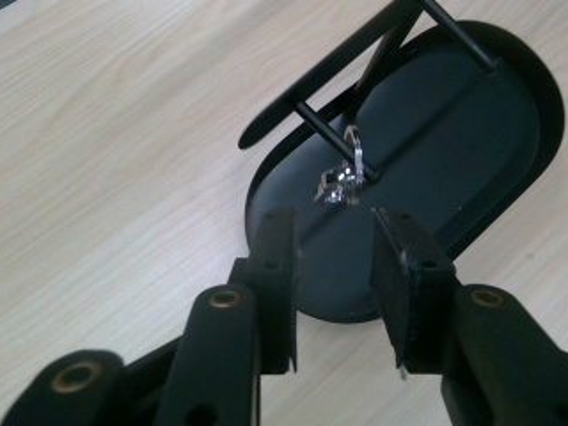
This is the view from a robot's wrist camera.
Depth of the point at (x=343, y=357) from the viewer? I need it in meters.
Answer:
0.294 meters
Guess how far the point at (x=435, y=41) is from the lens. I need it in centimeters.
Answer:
34.2 centimeters
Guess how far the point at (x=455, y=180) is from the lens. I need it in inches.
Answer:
12.7 inches
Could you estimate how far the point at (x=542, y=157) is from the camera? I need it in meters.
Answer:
0.324 meters
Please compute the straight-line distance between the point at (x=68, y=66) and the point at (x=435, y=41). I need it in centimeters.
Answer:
31.9 centimeters
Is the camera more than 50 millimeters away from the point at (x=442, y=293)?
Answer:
yes
